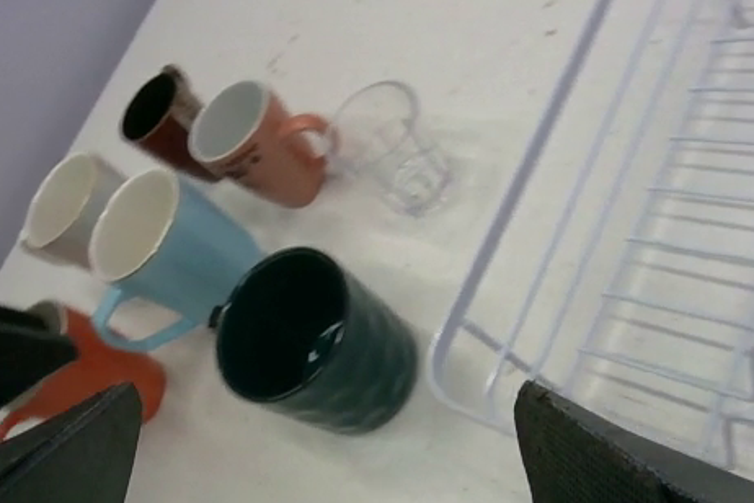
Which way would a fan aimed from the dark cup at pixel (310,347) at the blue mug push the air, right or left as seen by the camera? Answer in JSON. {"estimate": "left"}
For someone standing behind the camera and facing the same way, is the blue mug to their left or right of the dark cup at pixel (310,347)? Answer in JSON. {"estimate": "left"}
